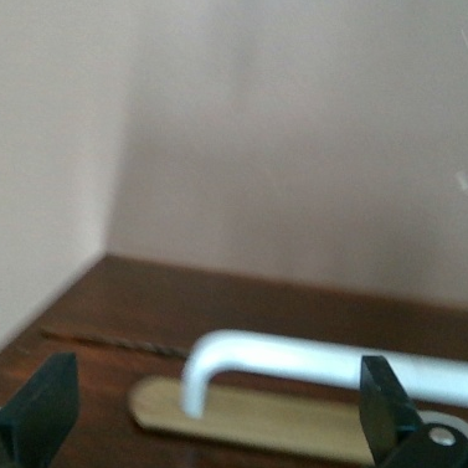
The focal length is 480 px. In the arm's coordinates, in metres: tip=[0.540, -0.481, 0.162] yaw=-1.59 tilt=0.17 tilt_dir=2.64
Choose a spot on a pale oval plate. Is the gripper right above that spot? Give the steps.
Pale oval plate: pixel (270, 417)
Where the gripper would land: (225, 349)
Gap right in the picture: about 0.017 m
Gap up in the picture: about -0.034 m
Picture right, in the arm's axes = (cos(yaw), sin(yaw)) = (cos(-1.59), sin(-1.59)) = (-0.019, -1.000)
Picture up, in the arm's axes = (-sin(yaw), cos(yaw)) = (1.000, -0.019)
Move = gap right * picture right + gap up * picture up = 0.017 * (-0.019, -1.000) + (-0.034) * (1.000, -0.019) = (-0.034, -0.016) m
New position = tip + move = (0.540, -0.481) + (-0.034, -0.016) = (0.506, -0.497) m
Distance to move = sqrt((-0.034)^2 + (-0.016)^2) = 0.038 m
Lined up (within 0.02 m)? 0.038 >= 0.02, so no
